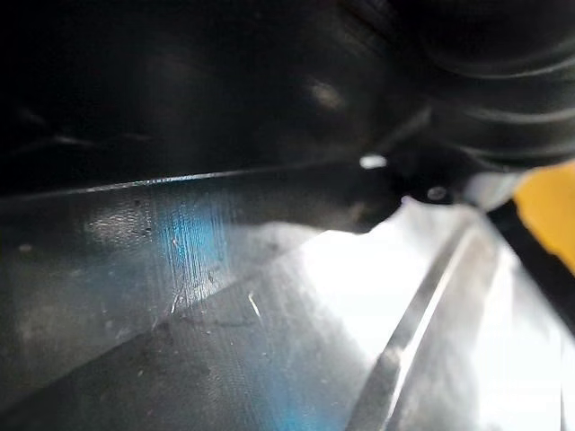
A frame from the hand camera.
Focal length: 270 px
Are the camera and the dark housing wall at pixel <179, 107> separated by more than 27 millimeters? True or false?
True.
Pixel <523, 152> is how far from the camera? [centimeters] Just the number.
7.8
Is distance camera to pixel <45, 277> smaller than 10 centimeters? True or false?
True.
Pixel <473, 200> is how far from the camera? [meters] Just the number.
0.110
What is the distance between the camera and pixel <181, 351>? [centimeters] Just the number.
7.3
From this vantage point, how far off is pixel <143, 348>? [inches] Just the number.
2.5
